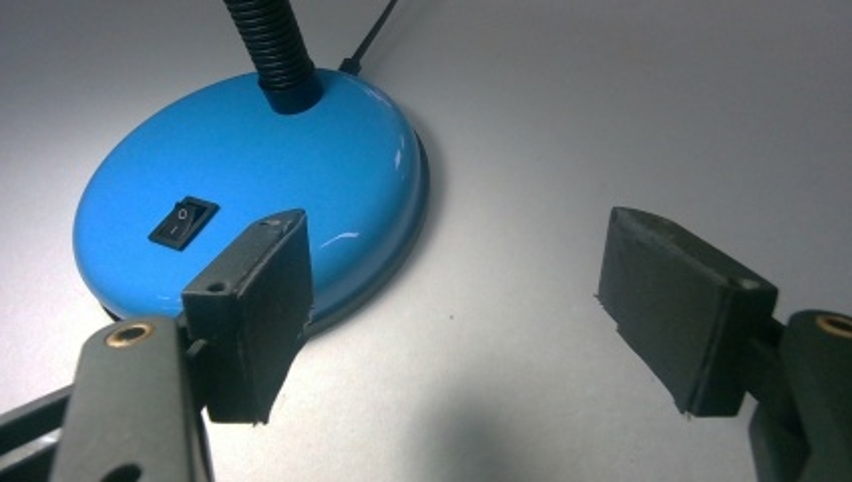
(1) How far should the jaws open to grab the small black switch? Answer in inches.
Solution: 0.7
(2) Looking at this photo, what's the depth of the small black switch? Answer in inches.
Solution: 6.1
